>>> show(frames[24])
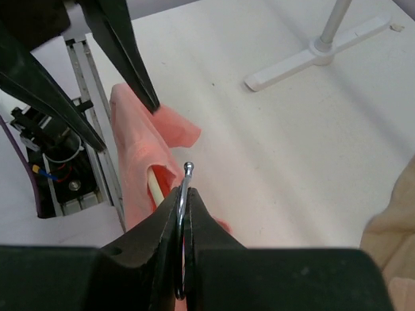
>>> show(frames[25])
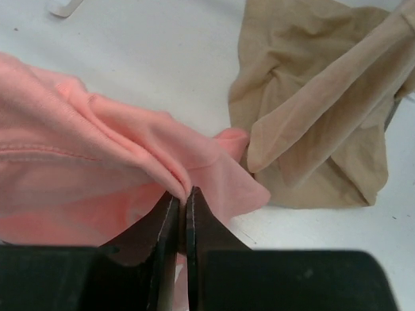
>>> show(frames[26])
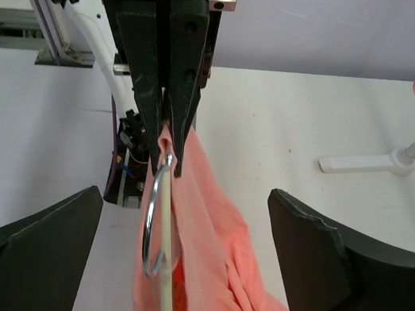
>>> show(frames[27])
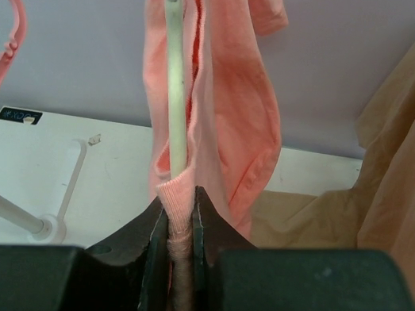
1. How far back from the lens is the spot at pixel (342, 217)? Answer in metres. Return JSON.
{"estimate_m": 0.492}
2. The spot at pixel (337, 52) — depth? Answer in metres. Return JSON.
{"estimate_m": 0.410}
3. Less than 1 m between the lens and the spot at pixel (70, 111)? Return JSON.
{"estimate": true}
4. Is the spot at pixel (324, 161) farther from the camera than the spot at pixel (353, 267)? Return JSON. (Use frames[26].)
{"estimate": true}
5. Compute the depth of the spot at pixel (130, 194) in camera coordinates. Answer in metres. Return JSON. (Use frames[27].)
{"estimate_m": 0.567}
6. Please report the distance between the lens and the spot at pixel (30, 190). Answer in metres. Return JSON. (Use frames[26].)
{"estimate_m": 0.588}
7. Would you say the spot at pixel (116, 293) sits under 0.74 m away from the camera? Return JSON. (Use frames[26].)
{"estimate": true}
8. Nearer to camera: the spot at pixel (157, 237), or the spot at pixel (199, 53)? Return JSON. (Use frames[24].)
{"estimate": "spot at pixel (157, 237)"}
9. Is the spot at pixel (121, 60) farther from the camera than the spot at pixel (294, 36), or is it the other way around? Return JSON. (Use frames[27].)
{"estimate": "spot at pixel (121, 60)"}
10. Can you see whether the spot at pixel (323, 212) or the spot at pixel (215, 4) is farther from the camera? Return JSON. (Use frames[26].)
{"estimate": "spot at pixel (323, 212)"}
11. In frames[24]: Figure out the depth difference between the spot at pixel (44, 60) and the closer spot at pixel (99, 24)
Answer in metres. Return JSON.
{"estimate_m": 0.492}
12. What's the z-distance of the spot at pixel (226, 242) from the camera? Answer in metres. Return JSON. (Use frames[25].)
{"estimate_m": 0.082}
